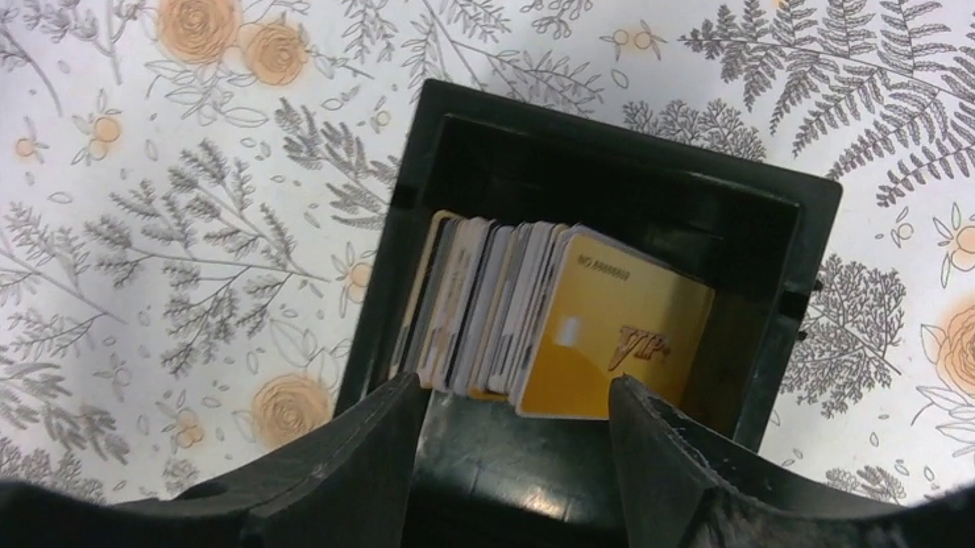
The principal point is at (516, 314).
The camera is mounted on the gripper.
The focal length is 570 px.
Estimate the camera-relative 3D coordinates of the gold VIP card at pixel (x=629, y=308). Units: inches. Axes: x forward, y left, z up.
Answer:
[7.3, -1.4, 0.1]
